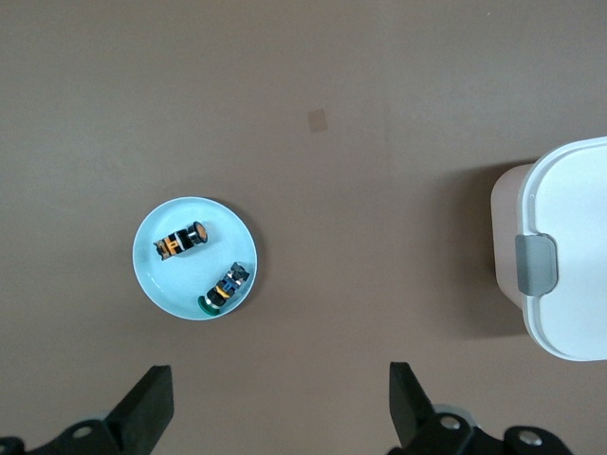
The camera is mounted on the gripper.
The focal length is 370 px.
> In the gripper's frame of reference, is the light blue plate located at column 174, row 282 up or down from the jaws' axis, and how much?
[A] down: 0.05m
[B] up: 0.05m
A
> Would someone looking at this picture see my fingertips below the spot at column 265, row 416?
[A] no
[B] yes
A
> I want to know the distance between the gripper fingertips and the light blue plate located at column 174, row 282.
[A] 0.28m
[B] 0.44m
B
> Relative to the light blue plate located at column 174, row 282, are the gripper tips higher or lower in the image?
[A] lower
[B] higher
A
